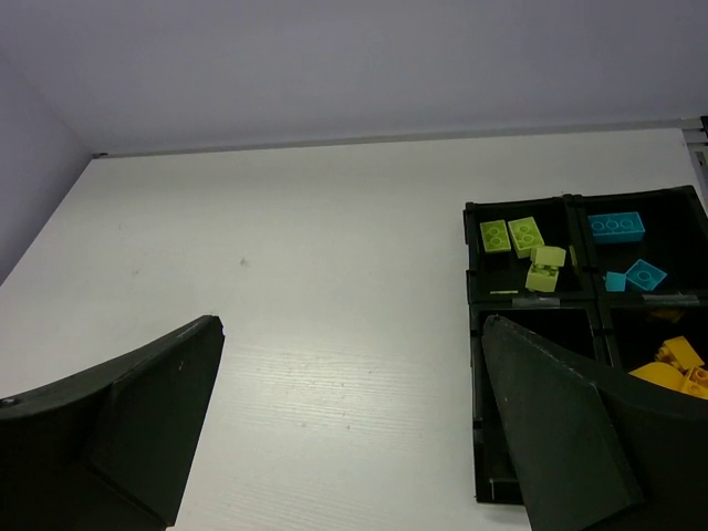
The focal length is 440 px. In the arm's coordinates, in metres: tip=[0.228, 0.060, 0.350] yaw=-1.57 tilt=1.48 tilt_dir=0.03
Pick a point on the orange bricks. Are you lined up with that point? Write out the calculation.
Orange bricks: at (672, 363)
Going straight down, the gripper lands at: (436, 487)
Gap right in the image ≈ 0.236 m
Gap up in the image ≈ 0.095 m
Image right, in the arm's axes = (cos(yaw), sin(yaw)) = (cos(-1.57), sin(-1.57)) = (0.001, -1.000)
Image up, in the arm's axes = (-sin(yaw), cos(yaw)) = (1.000, 0.001)
Move = gap right · image right + gap up · image up = 0.236 · (0.001, -1.000) + 0.095 · (1.000, 0.001) = (0.095, -0.236) m
Goal = tip + move = (0.228, 0.060) + (0.095, -0.236) = (0.323, -0.176) m
Length of the move = √(0.095² + (-0.236)²) = 0.254 m
Lined up (within 0.02 m)? 0.254 ≥ 0.02, so no
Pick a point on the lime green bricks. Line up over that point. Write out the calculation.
Lime green bricks: at (518, 238)
Going straight down, the gripper lands at: (436, 487)
Gap right in the image ≈ 0.131 m
Gap up in the image ≈ 0.272 m
Image right, in the arm's axes = (cos(yaw), sin(yaw)) = (cos(-1.57), sin(-1.57)) = (0.001, -1.000)
Image up, in the arm's axes = (-sin(yaw), cos(yaw)) = (1.000, 0.001)
Move = gap right · image right + gap up · image up = 0.131 · (0.001, -1.000) + 0.272 · (1.000, 0.001) = (0.272, -0.131) m
Goal = tip + move = (0.228, 0.060) + (0.272, -0.131) = (0.500, -0.071) m
Length of the move = √(0.272² + (-0.131)²) = 0.302 m
Lined up to begin with (within 0.02 m)? 0.302 ≥ 0.02, so no
